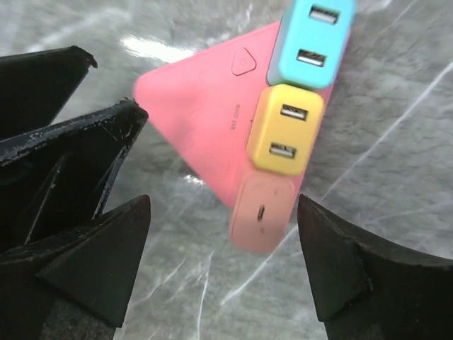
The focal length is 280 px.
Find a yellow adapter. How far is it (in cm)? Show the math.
Location: (288, 115)
Edge pixels: (273, 170), (296, 88)
Size in the image = sqrt((296 - 273)^2 + (170 - 88)^2) = 85 px
True size: about 3.8 cm
Distance from the camera = focal length * true size / size in the image = 280 * 3.8 / 85 = 12.5 cm
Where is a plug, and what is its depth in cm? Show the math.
Location: (265, 201)
Edge pixels: (251, 251), (272, 173)
Size in the image = sqrt((272 - 251)^2 + (251 - 173)^2) = 81 px
True size: about 4.2 cm
Distance from the camera = focal length * true size / size in the image = 280 * 4.2 / 81 = 14.5 cm
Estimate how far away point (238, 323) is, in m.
0.239
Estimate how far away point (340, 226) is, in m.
0.100
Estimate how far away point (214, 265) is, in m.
0.233
